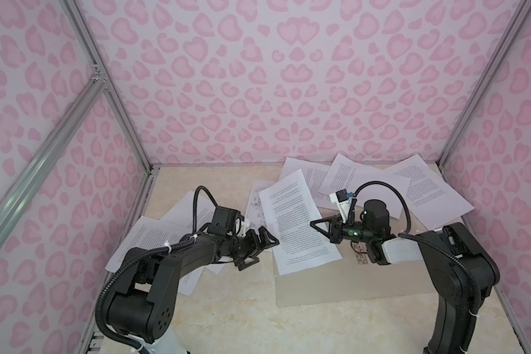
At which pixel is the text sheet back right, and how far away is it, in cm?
(433, 200), 111.4 cm
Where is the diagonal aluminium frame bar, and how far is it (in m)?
(79, 103), 0.842 m
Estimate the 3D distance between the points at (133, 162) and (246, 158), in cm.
43.2
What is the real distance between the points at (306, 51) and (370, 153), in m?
0.49
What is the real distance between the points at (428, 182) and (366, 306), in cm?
55.8
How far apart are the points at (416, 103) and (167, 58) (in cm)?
82.9
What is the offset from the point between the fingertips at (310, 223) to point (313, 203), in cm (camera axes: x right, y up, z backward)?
0.5, 6.2, 1.8
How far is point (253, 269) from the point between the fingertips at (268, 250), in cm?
7.6
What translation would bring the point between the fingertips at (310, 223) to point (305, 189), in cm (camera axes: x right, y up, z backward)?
-1.7, 10.2, 0.7
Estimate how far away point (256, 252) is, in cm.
84.0
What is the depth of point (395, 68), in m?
0.97
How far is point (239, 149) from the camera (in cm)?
121.9
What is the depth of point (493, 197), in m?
1.00
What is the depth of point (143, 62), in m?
0.95
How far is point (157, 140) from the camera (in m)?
1.19
